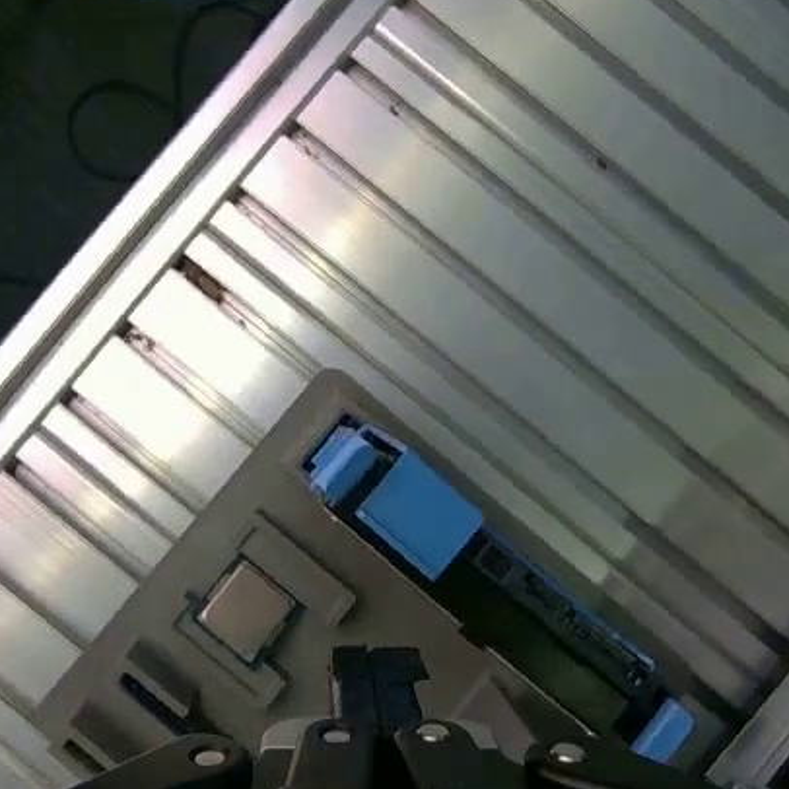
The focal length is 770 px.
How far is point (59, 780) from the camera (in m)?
0.343
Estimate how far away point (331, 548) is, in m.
0.338
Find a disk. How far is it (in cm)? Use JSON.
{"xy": [545, 595], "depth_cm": 19.6}
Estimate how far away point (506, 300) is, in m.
0.357
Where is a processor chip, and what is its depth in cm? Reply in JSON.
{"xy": [243, 601], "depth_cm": 33.1}
